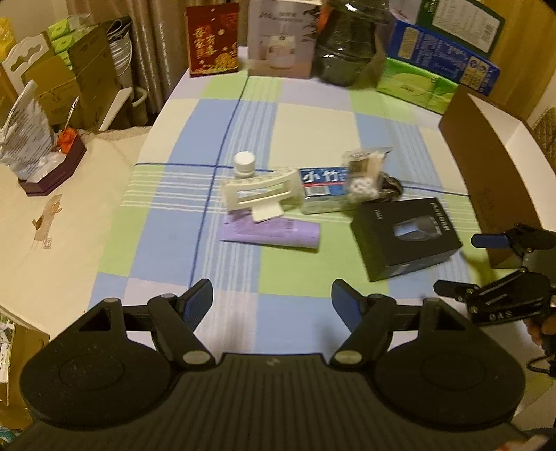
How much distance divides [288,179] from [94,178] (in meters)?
0.662

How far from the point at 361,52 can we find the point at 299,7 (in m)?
0.147

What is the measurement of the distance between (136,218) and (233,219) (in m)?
0.127

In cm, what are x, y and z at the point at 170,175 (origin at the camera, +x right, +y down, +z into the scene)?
(-14.3, -6.3, 32.8)

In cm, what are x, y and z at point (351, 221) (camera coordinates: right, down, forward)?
(9.3, -0.1, 31.1)

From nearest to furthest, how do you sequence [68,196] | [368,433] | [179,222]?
[368,433], [179,222], [68,196]

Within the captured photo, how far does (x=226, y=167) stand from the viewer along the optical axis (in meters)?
0.342

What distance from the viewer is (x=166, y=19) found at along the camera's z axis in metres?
0.961

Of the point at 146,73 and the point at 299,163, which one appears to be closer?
the point at 299,163

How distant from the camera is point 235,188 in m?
0.260

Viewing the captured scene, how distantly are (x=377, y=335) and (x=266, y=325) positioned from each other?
0.623 ft

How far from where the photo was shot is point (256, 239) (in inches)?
10.90

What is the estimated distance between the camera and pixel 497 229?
11.09 inches

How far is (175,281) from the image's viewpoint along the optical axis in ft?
0.846

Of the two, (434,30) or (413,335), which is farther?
(434,30)

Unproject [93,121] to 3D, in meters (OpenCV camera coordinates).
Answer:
(-0.697, -0.385, 0.754)

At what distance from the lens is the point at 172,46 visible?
1.137 meters

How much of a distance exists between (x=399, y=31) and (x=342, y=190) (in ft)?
1.202

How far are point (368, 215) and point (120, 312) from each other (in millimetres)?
249

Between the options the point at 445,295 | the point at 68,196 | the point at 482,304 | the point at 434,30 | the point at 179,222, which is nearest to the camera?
the point at 482,304

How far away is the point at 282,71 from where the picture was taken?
0.457 metres

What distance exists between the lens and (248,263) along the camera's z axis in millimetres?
276
